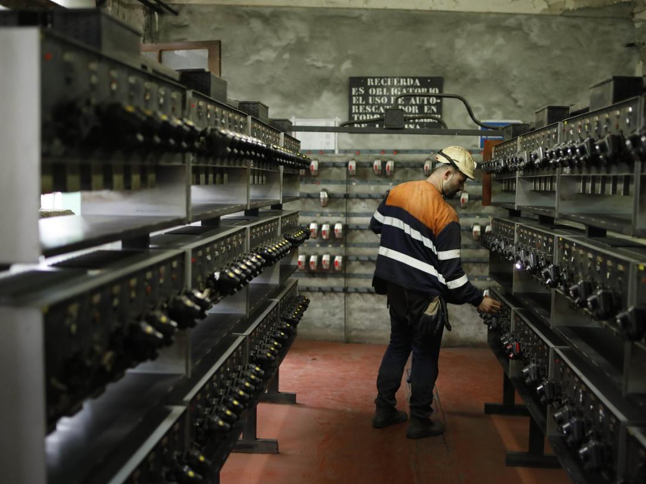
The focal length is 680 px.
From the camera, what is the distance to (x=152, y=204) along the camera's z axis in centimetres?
293

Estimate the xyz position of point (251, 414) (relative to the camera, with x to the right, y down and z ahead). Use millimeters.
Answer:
(-504, 1220, 4840)

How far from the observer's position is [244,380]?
12.4 ft

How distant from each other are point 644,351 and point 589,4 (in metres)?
6.18

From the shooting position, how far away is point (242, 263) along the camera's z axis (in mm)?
3676

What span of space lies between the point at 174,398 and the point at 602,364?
1.94 metres

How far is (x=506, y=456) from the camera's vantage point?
466 centimetres

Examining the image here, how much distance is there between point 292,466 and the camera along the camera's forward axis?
4.59 metres

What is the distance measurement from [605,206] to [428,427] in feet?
6.91

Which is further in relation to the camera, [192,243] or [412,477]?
[412,477]

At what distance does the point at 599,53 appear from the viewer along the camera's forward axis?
7.81 meters

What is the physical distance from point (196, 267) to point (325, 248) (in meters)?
4.95

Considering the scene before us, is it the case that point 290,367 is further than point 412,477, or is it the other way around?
point 290,367

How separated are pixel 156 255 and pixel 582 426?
1981 millimetres

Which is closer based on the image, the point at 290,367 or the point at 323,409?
the point at 323,409

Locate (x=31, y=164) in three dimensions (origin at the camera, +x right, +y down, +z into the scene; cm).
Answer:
(-70, -19, 165)

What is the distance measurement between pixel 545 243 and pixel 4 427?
324 cm

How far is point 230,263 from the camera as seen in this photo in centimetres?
364

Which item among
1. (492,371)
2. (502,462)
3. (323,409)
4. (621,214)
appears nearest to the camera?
(621,214)

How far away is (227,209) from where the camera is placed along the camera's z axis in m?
3.72

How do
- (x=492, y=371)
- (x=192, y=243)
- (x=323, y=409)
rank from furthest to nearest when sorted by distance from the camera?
(x=492, y=371) > (x=323, y=409) > (x=192, y=243)

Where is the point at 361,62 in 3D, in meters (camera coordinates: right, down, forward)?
(0.45, -2.11, 8.00)

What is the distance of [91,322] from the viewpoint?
195cm
